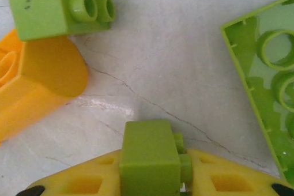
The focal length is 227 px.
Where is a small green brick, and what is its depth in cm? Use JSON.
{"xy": [150, 161], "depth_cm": 7.1}
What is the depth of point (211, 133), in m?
0.10
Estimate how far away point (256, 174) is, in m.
0.07
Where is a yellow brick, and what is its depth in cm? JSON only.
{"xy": [17, 86], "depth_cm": 7.4}
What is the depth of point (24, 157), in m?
0.13
